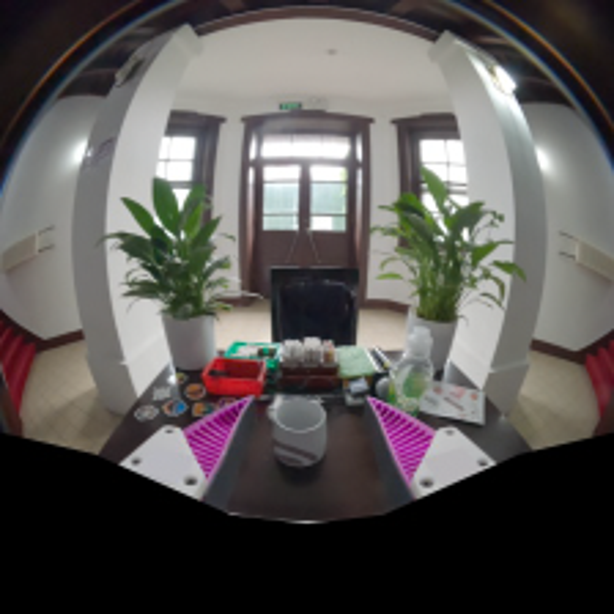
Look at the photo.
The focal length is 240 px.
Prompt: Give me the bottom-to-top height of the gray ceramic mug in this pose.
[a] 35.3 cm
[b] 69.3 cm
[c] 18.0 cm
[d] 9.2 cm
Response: [d]

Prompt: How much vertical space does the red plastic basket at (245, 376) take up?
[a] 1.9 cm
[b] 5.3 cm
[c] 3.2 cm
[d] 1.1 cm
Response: [b]

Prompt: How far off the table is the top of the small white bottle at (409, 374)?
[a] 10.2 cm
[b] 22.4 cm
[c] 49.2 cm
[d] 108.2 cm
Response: [b]

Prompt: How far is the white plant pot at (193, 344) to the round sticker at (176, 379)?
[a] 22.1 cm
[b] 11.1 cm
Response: [b]

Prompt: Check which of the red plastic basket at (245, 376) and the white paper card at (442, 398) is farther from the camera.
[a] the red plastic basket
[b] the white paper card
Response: [a]

